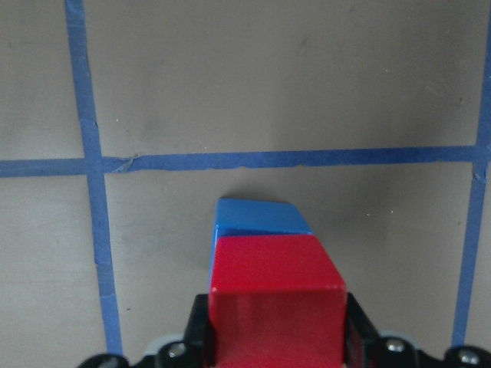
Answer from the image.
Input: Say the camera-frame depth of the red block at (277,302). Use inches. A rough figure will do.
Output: 5
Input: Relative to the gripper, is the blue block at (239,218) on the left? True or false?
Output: True.
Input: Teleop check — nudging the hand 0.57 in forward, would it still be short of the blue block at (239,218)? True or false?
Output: True.
